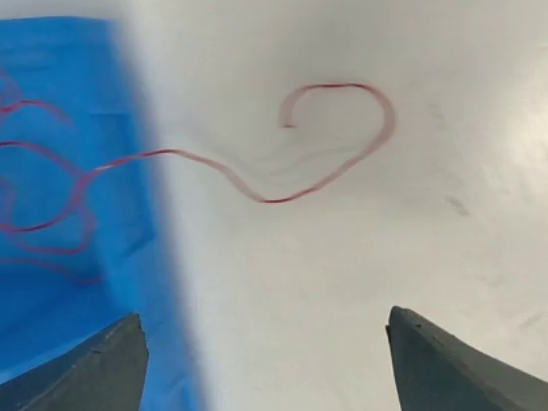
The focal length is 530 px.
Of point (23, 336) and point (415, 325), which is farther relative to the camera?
point (23, 336)

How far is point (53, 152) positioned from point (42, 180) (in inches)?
0.82

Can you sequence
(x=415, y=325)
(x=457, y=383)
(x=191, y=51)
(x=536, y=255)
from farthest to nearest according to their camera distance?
(x=191, y=51)
(x=536, y=255)
(x=415, y=325)
(x=457, y=383)

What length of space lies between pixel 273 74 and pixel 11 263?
0.718ft

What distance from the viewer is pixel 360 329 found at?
0.28 m

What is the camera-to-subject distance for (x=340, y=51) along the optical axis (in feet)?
0.82

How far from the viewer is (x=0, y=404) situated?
80 mm

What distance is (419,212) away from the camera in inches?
10.12

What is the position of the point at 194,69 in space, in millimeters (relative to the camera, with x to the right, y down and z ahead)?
(-41, -69, 276)

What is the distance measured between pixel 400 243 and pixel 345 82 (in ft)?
0.27

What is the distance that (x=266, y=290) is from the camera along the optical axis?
0.29m

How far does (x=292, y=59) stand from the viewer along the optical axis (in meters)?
0.26

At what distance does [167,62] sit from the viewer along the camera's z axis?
28.0cm

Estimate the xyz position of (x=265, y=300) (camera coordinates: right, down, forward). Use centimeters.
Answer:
(-0.5, 5.4, 29.6)

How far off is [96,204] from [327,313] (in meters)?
0.13

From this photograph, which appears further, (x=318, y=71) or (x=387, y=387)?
(x=387, y=387)

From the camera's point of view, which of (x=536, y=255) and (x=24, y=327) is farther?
(x=24, y=327)

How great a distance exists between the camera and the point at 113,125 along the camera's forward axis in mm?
249

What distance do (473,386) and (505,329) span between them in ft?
0.63

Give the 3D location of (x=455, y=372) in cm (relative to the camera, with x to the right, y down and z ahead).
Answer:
(3.4, 3.1, 9.4)

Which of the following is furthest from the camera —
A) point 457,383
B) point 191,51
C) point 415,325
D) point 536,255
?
point 191,51

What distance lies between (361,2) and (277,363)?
0.647 feet

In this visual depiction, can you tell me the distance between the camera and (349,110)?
256 mm
